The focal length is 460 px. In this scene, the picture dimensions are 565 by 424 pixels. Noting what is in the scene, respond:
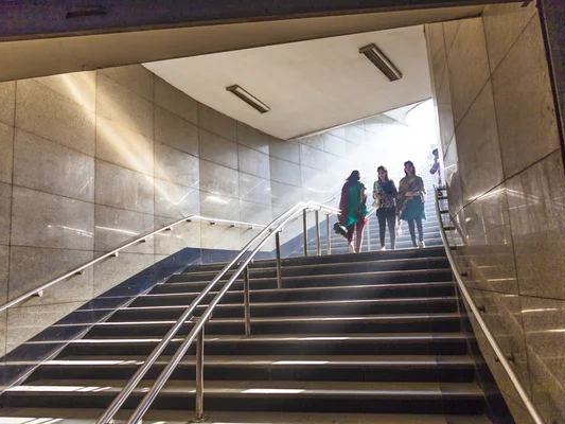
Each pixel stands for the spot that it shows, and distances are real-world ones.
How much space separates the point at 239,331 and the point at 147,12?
3.04 metres

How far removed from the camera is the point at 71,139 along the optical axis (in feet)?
16.8

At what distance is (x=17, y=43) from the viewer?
2422 mm

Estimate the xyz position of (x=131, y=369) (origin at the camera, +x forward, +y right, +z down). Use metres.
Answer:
(3.86, -1.25, 1.31)

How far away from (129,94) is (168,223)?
1.83 metres

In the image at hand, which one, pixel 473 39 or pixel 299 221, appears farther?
pixel 299 221

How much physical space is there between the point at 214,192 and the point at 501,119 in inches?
237

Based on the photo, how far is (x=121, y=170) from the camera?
5856mm

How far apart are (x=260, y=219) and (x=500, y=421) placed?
6740 mm

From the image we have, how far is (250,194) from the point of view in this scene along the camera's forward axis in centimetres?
878

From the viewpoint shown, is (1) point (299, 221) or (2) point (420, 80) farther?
(1) point (299, 221)

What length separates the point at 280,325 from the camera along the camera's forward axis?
4235 mm

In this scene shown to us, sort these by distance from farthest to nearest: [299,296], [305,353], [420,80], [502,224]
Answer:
[420,80] → [299,296] → [305,353] → [502,224]

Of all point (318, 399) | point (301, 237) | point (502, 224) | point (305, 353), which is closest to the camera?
point (502, 224)

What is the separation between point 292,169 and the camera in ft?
33.3

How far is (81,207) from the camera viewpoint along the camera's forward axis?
513cm

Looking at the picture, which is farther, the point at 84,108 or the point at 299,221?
the point at 299,221

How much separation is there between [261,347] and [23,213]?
2.56m

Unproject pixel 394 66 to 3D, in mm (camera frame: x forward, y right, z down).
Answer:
(6737, 1638, -2125)

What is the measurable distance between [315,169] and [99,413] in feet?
27.3

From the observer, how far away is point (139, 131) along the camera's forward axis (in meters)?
6.31

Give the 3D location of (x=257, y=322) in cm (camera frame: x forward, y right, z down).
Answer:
(430, -24, 103)

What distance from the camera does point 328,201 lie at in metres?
11.2
